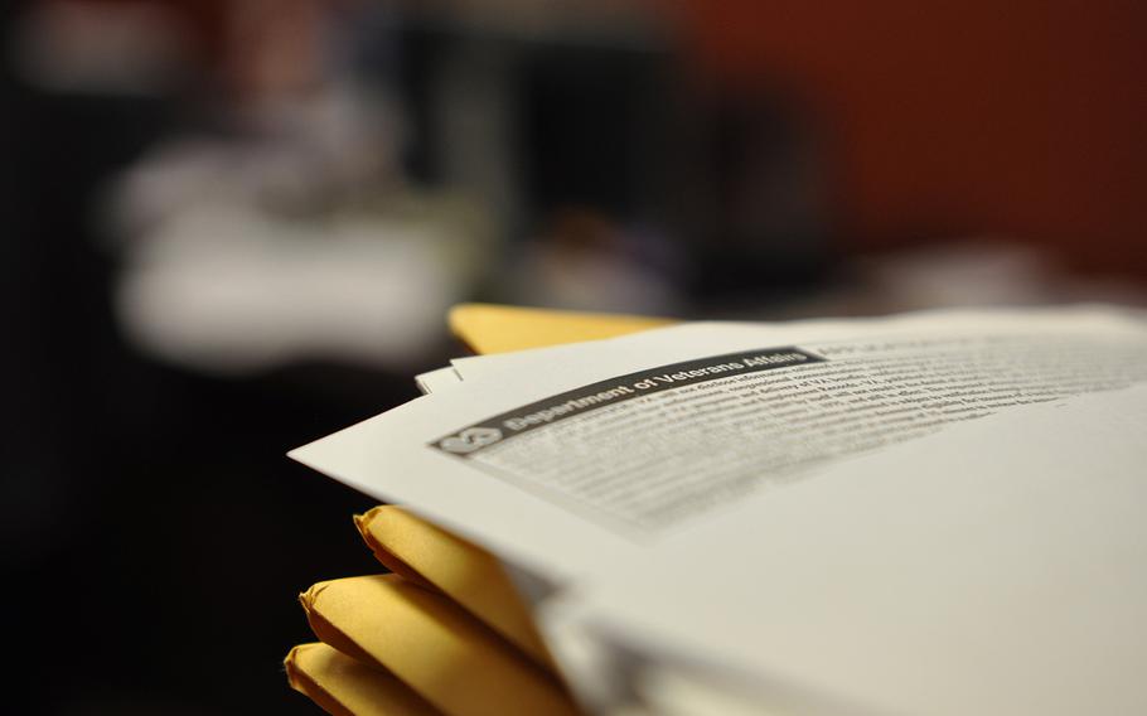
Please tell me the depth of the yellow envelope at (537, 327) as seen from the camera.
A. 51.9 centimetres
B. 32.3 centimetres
A.
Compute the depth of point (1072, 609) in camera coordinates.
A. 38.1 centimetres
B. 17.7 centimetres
A.
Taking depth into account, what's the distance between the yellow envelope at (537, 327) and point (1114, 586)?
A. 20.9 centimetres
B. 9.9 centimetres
A.
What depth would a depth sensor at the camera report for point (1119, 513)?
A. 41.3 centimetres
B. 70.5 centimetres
A.
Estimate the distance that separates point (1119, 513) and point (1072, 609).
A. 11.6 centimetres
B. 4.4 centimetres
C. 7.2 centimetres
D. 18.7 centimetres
B.
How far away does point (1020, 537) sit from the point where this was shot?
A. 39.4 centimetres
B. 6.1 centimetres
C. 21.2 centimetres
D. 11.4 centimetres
A.
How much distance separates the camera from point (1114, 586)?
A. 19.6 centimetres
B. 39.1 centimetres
B.
